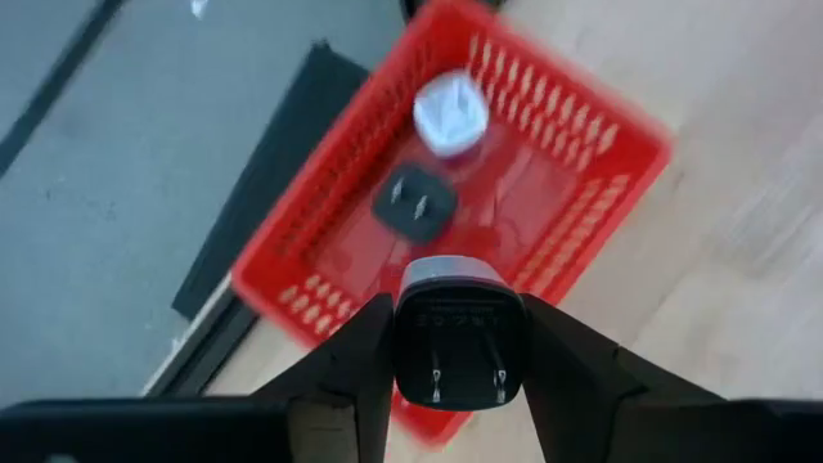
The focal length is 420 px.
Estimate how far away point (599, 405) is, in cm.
6.4
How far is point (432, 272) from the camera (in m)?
0.101
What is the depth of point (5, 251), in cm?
119.5
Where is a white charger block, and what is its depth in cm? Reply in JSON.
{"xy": [449, 113], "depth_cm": 18.1}
